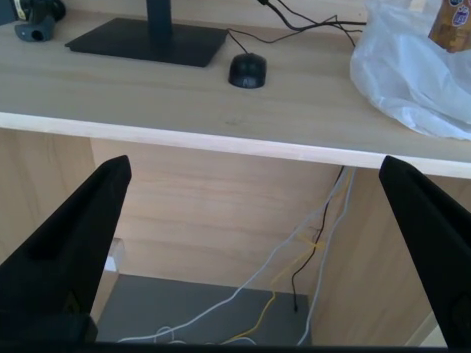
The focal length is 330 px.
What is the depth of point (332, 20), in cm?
70.2
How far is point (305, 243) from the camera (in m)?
1.022
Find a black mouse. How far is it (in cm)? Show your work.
Position in the image: (248, 68)
Edge pixels: (230, 68), (265, 73)
Span in the image = √((265 − 230)² + (73 − 68)²) = 35 px
Physical span ≈ 4.8 cm
Depth = focal length × physical span / span in the image = 330 × 4.8 / 35 = 45.3 cm
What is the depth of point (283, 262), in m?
1.095
